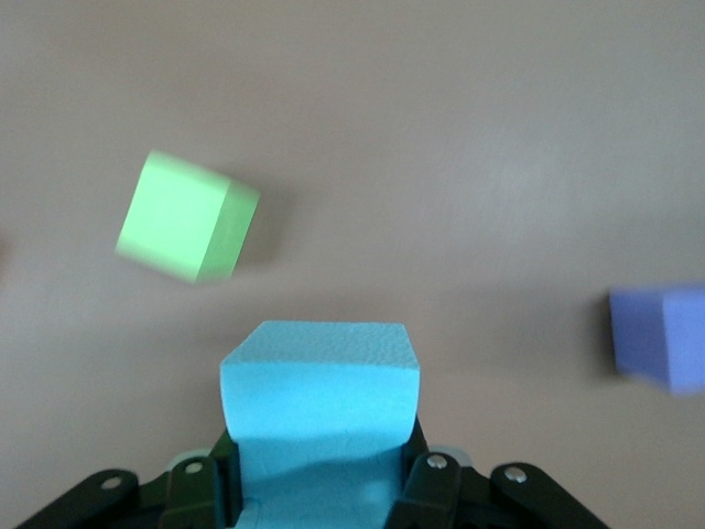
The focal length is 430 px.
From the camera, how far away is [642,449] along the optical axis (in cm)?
32.0

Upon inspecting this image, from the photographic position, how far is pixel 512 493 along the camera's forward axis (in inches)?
3.95

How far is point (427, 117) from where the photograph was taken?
1.067 feet

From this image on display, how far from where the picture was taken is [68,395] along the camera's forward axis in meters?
0.35

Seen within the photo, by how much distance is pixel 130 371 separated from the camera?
345 millimetres

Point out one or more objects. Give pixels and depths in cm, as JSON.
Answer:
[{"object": "purple foam cube", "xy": [661, 336], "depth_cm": 26.7}]

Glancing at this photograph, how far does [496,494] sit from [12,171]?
16.64 inches

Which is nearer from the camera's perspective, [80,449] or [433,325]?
[433,325]

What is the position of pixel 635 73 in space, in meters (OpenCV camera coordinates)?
(0.208, -0.144, 0.314)

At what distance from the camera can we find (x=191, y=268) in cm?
27.8

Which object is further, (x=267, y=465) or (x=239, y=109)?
(x=239, y=109)

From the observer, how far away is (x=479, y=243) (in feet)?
1.06

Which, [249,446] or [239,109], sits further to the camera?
[239,109]

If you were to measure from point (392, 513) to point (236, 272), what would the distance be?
0.900 feet

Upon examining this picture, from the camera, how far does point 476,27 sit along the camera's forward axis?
32.1 cm

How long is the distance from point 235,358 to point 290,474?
0.04 meters

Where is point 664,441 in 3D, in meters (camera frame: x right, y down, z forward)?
(0.234, 0.132, 0.319)

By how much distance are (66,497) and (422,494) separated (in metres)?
0.08
